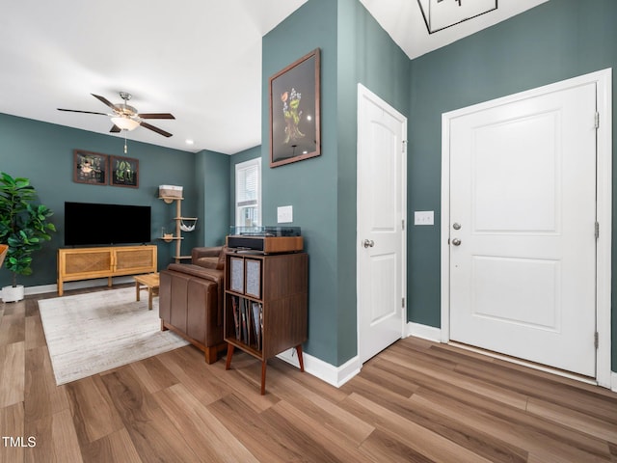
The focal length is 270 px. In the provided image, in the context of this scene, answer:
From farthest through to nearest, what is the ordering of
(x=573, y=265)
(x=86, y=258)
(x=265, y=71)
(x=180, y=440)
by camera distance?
(x=86, y=258)
(x=265, y=71)
(x=573, y=265)
(x=180, y=440)

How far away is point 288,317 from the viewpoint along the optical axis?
5.88 ft

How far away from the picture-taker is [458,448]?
4.05 ft

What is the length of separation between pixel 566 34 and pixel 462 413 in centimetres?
260

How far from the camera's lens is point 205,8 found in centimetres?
209

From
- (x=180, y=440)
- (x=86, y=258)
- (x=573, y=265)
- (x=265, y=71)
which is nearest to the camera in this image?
(x=180, y=440)

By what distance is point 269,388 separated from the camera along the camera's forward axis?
66.9 inches

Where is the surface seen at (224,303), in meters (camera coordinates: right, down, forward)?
(-0.61, 0.52, 1.94)

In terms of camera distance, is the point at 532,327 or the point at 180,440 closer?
the point at 180,440

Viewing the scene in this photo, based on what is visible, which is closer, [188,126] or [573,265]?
[573,265]

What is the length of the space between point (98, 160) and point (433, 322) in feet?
19.5

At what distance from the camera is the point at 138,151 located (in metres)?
5.36

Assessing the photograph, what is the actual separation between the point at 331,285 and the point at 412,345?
3.75ft

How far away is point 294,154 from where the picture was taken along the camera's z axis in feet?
6.63

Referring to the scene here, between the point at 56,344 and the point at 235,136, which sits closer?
the point at 56,344

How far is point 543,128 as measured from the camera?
1.95 meters

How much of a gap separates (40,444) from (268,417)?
106 centimetres

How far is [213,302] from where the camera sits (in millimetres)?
1992

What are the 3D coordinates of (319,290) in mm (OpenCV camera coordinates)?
(78, 416, 1870)

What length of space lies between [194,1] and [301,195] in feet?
5.55

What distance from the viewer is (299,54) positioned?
2.02 metres

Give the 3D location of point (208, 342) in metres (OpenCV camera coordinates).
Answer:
(-0.74, 0.83, 1.98)

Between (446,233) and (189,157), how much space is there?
5.75m
